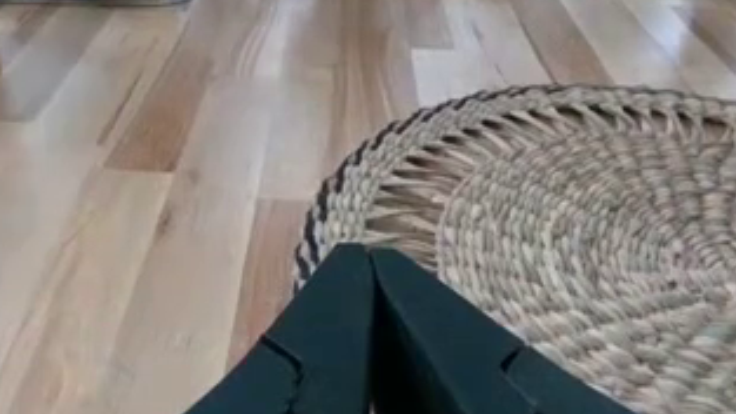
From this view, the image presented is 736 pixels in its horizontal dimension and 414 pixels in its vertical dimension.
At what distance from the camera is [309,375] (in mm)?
69

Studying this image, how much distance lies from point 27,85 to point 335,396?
1.497 ft

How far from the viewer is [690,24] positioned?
0.616 meters

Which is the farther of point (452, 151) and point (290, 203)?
point (452, 151)

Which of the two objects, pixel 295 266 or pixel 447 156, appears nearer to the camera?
pixel 295 266

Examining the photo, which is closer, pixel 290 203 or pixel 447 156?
pixel 290 203

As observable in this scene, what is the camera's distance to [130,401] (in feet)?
0.887

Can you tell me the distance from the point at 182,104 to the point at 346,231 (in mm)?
161

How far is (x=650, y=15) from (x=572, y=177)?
0.968 feet

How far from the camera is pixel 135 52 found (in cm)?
50.9

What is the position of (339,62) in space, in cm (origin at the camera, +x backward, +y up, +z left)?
(-51.5, 9.9, 2.0)

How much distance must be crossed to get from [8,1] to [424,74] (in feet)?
1.101

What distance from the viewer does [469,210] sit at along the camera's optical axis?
37.4 centimetres

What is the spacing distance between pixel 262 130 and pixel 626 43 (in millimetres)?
300

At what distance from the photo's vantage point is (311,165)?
405 mm

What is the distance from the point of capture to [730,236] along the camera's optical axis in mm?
370

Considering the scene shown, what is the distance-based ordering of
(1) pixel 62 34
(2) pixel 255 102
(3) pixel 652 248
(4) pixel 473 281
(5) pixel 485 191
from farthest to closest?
(1) pixel 62 34
(2) pixel 255 102
(5) pixel 485 191
(3) pixel 652 248
(4) pixel 473 281

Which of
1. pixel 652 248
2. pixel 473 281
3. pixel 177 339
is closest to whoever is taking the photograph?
pixel 177 339

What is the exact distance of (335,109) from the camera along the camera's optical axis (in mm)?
460

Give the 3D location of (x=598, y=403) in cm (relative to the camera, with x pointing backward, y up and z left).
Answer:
(-6.6, -1.6, -1.9)

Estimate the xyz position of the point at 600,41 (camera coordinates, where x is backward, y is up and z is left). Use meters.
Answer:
(-0.576, 0.125, -0.173)

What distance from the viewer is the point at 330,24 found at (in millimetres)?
571

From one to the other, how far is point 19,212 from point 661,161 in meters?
0.334
